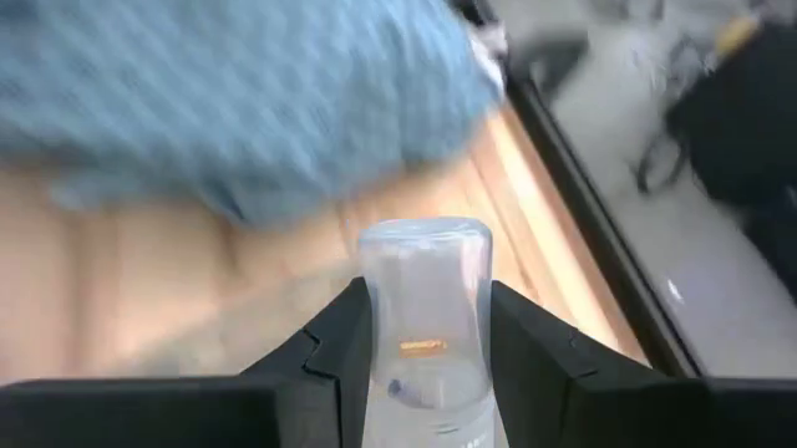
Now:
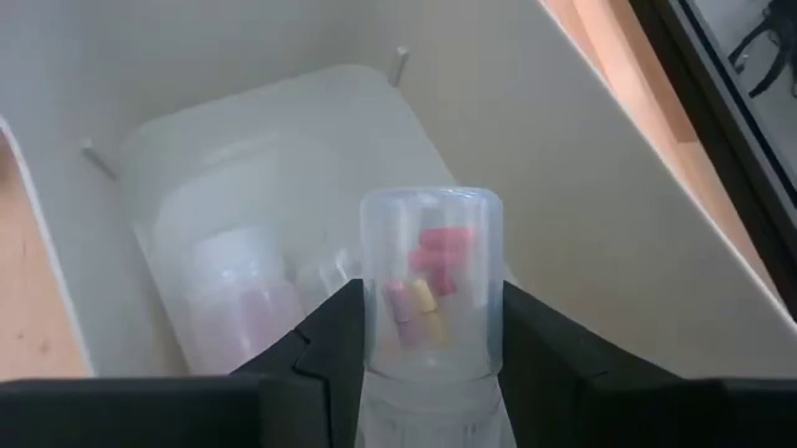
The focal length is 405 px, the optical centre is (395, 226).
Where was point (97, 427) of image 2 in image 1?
on the gripper
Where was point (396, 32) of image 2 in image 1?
hidden
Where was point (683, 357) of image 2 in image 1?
out of view
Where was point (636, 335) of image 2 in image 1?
out of view
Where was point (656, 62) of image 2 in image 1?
[601, 279]
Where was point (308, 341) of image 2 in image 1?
on the gripper
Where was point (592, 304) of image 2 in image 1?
out of view
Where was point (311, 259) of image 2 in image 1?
out of view
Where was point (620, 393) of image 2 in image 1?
on the gripper
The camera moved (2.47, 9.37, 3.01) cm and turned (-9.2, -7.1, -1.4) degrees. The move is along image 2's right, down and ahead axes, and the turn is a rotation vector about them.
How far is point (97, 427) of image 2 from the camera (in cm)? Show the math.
Match in image 1: it moves with the camera, so can't triangulate
Depth ≈ 3.6 cm
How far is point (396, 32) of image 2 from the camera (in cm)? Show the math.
Match in image 1: hidden, so can't triangulate
Depth ≈ 16.8 cm
